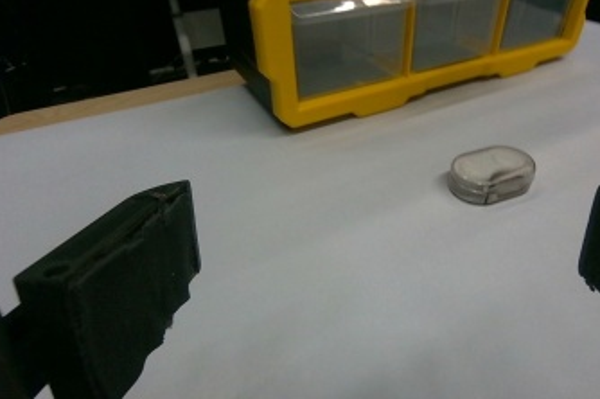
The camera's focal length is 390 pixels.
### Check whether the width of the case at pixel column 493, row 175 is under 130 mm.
Yes

